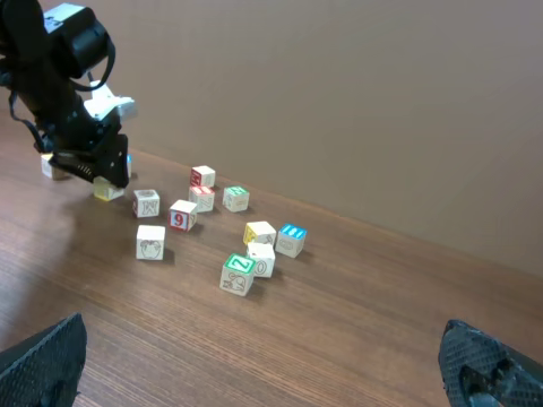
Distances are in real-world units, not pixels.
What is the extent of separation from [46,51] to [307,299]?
0.377 meters

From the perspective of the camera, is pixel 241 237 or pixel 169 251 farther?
pixel 241 237

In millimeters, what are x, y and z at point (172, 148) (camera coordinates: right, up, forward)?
(-195, 108, 718)

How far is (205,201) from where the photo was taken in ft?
1.794

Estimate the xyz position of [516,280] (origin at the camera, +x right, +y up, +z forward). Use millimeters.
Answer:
(359, -114, 541)

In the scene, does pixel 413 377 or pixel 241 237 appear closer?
pixel 413 377

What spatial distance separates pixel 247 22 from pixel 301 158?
23.7 centimetres

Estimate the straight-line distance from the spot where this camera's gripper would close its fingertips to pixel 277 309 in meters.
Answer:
0.301

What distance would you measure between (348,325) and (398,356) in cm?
5.5

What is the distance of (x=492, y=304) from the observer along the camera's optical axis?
47.2cm

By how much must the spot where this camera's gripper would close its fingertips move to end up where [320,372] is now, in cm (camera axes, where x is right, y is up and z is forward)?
(4.5, -11.3, 22.6)

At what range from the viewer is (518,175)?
20.82 inches

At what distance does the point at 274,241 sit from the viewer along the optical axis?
486 millimetres

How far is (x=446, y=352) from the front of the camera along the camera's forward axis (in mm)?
93

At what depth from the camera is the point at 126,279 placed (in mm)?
381

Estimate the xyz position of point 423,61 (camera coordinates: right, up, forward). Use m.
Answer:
(0.215, 0.201, 0.519)

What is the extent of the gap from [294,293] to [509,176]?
0.367 metres

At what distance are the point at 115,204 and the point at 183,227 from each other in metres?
0.115

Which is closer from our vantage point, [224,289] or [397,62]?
[224,289]

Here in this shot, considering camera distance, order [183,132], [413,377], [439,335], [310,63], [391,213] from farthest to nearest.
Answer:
[183,132], [391,213], [310,63], [439,335], [413,377]

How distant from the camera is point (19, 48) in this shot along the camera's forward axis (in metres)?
0.340

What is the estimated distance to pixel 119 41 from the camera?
67.3 cm

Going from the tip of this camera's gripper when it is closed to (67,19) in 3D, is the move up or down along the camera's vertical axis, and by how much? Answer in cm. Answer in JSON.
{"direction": "up", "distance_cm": 23.2}

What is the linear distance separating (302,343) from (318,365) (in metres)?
0.028

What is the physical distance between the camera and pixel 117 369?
0.934 feet

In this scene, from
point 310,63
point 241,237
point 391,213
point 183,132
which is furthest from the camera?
point 183,132

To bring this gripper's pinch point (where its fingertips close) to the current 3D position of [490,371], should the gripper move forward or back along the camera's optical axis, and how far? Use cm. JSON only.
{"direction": "back", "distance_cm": 1.9}
